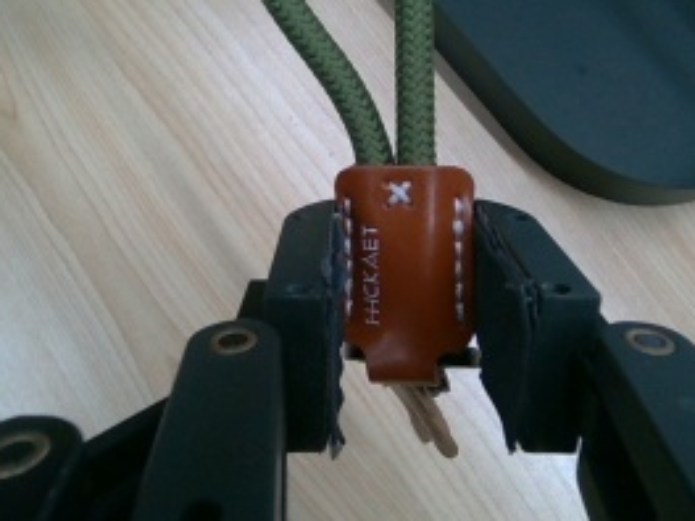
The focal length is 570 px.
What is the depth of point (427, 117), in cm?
9.3
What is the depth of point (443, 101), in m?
0.275
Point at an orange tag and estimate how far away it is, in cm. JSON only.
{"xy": [406, 206], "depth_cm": 9.0}
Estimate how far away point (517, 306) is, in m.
0.076
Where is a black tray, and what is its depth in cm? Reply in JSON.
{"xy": [638, 38], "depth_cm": 28.2}
